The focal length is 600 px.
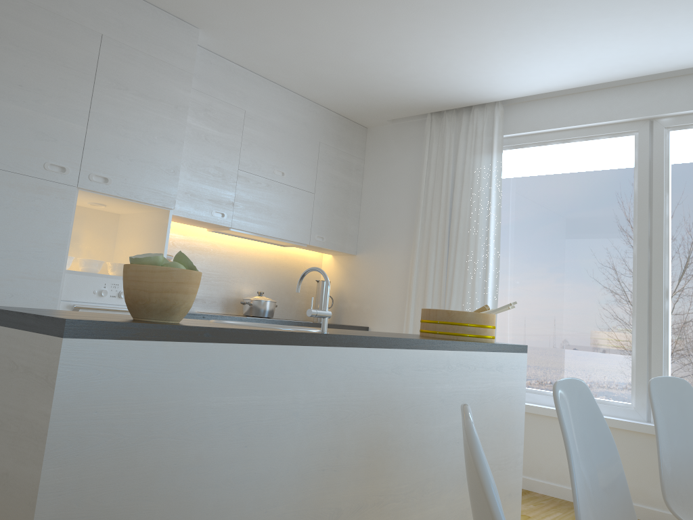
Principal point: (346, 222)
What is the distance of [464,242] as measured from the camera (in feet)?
14.7

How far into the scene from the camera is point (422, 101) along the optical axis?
462 cm

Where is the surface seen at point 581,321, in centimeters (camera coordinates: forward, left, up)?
(400, -157, -67)

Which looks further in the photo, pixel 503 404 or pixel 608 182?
pixel 608 182

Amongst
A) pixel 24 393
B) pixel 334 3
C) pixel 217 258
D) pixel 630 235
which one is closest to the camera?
pixel 24 393

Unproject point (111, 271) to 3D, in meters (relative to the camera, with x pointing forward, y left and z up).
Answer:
(3.57, 1.40, -0.30)

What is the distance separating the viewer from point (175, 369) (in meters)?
1.45

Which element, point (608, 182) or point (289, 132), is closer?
point (608, 182)

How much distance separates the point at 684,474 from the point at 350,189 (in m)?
3.53

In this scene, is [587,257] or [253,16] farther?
[587,257]

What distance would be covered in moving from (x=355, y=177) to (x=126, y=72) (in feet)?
7.68

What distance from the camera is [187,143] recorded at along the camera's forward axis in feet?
12.8

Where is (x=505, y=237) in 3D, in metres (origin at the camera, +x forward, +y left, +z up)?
(4.46, -1.18, -0.11)

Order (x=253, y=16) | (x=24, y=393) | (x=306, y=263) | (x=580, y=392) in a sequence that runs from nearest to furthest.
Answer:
1. (x=24, y=393)
2. (x=580, y=392)
3. (x=253, y=16)
4. (x=306, y=263)

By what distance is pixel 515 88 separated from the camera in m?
4.22

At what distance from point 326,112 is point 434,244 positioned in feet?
4.64

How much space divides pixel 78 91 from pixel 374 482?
2.43m

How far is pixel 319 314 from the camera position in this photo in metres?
1.93

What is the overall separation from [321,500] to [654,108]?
130 inches

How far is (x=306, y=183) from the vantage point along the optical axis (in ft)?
15.6

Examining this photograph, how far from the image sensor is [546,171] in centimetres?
434

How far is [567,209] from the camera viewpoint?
4.20 metres

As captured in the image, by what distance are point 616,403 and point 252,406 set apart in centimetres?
296
